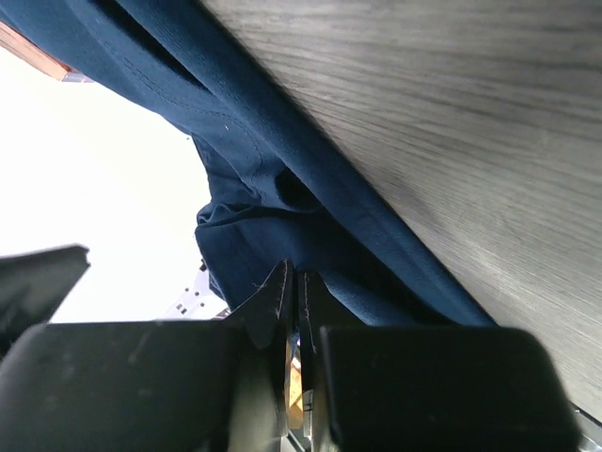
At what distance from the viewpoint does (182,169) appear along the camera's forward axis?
0.787 m

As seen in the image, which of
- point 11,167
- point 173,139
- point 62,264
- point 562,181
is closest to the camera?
point 562,181

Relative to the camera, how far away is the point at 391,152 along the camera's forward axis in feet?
0.302

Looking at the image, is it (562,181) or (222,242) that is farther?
(222,242)

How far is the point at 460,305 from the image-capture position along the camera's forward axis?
0.177m

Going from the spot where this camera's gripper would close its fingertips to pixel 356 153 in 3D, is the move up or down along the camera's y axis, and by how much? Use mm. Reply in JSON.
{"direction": "up", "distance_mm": 40}

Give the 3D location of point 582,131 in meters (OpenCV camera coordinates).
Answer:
(0.035, -0.012, 0.045)

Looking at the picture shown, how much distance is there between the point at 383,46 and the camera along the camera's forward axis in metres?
0.058

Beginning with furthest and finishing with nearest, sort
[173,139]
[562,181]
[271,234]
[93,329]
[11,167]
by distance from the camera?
[173,139] > [11,167] > [271,234] > [562,181] > [93,329]

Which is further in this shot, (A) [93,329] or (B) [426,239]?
(B) [426,239]

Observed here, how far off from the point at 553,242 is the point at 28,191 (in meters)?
0.761

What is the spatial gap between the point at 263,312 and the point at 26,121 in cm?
67.4

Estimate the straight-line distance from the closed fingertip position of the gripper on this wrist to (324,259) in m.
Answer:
0.016

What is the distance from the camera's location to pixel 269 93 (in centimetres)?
10.9

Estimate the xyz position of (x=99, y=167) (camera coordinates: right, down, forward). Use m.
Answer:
(-0.377, -0.108, 0.678)

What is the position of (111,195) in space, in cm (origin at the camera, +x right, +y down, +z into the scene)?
(-37.4, -5.9, 71.7)

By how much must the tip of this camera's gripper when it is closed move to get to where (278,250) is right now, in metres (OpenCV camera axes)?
(-0.008, -0.006, 0.020)

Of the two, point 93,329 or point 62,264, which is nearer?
point 93,329

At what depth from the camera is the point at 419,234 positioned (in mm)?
144

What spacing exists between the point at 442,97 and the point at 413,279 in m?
0.118

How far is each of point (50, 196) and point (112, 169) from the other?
11.4 cm

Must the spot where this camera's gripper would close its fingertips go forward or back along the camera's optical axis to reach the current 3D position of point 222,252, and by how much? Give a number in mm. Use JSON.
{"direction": "forward", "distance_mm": 40}

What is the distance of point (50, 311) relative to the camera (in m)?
0.255

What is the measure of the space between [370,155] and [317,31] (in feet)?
0.146

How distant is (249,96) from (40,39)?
10.9cm

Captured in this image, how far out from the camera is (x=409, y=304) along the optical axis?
182 mm

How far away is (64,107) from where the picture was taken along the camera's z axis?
0.599m
